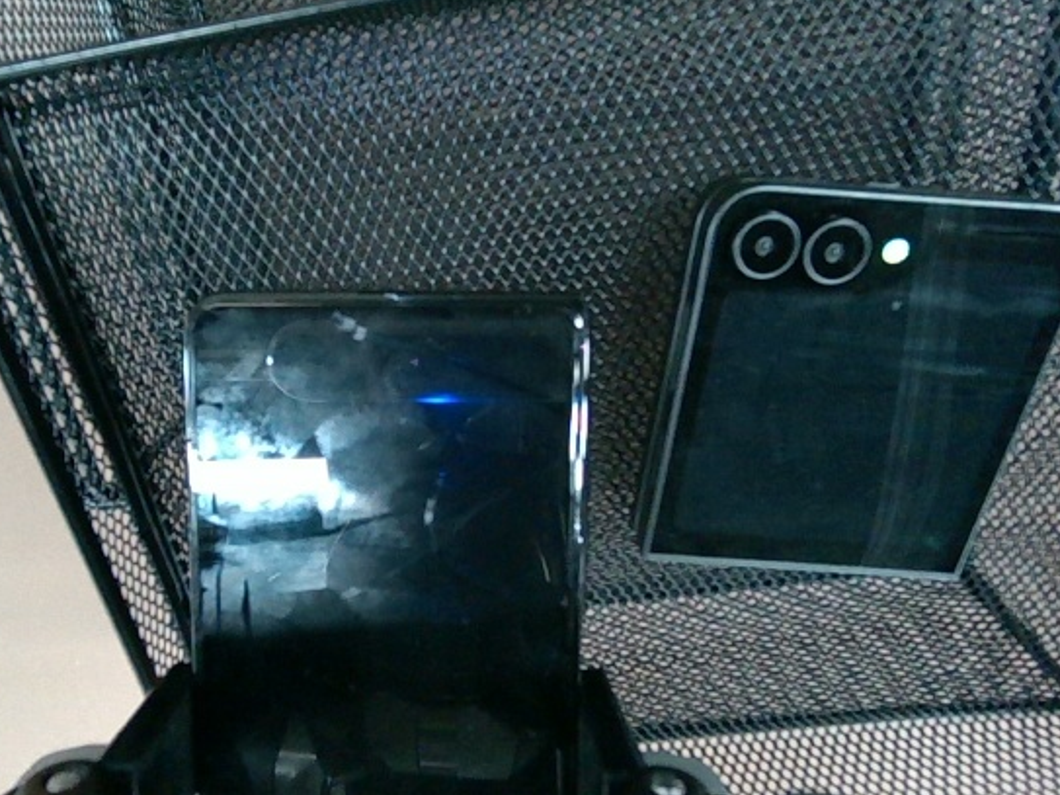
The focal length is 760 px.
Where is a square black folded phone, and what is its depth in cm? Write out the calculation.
Location: (861, 389)
Opposite edges: (669, 363), (1024, 400)
Span in pixels = √((1024 - 669)² + (400 - 363)²) = 357 px
Physical span ≈ 7.0 cm
Distance from the camera = focal length × physical span / span in pixels = 760 × 7.0 / 357 = 14.9 cm
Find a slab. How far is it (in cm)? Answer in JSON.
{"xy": [381, 538], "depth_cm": 13.0}
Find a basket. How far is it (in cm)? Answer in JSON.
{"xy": [401, 145], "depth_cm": 17.8}
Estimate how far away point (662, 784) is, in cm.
10.9
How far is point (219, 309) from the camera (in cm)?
12.7
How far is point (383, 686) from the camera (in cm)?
13.3
